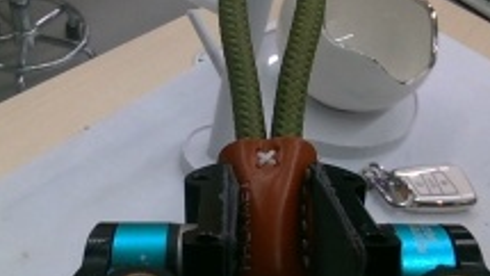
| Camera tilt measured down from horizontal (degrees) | 45 deg |
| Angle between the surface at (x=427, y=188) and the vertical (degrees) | 84 deg |
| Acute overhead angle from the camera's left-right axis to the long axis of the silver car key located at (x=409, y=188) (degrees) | 3 deg |
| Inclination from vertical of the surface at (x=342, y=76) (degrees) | 9 deg |
